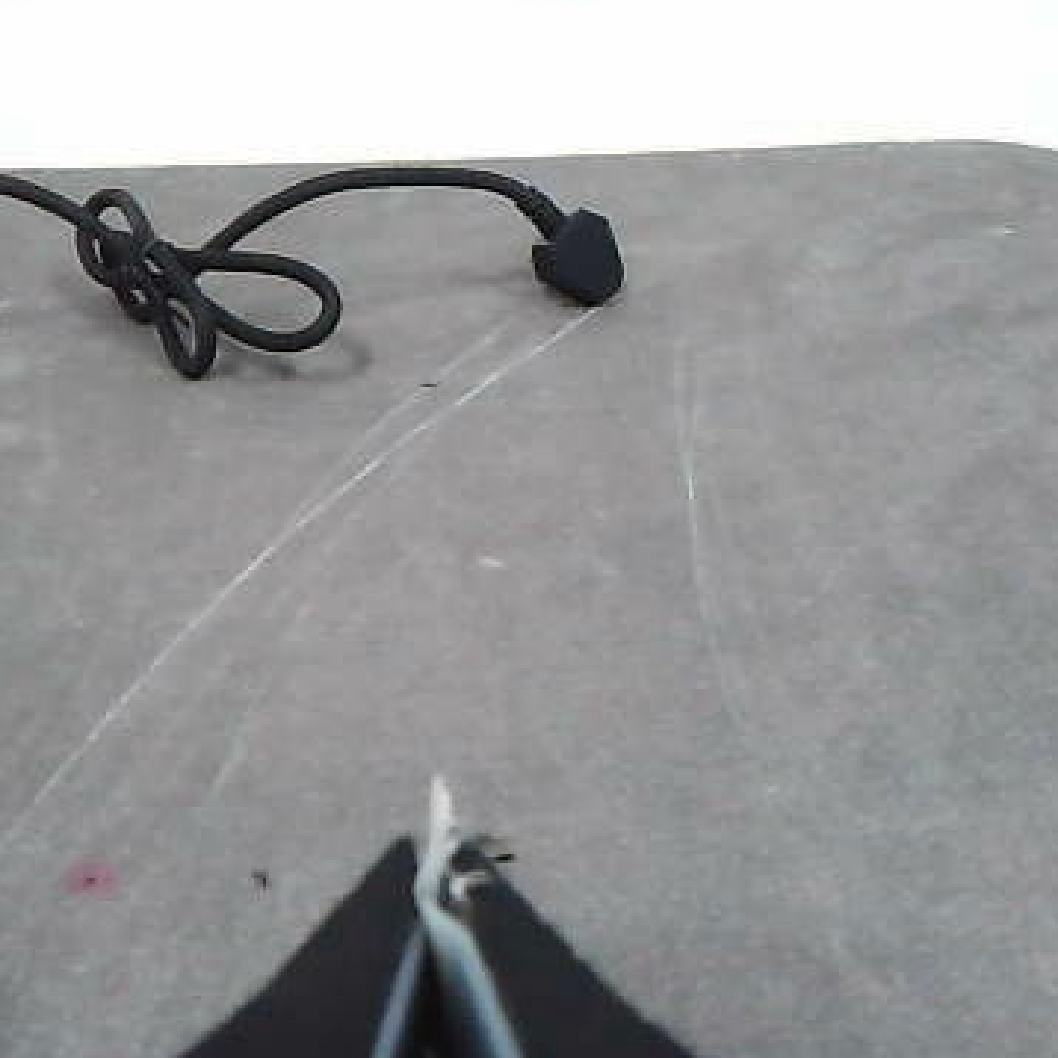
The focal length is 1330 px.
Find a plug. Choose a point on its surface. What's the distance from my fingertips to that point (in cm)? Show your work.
Where the fingertips would meet: pixel (447, 933), depth ≈ 12.3 cm
Plug: pixel (580, 264), depth ≈ 53.7 cm
Forward = object depth - fingertip depth = 53.7 - 12.3 = 41.4 cm
Right of the fingertips ≈ 5.7 cm
Down from the fingertips ≈ -17.1 cm
Distance = √(forward² + right² + down²) = √(41.4² + 5.7² + (-17.1)²) = 45.2 cm
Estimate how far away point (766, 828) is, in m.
0.296
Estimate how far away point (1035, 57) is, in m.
0.713
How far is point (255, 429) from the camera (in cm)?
45.8
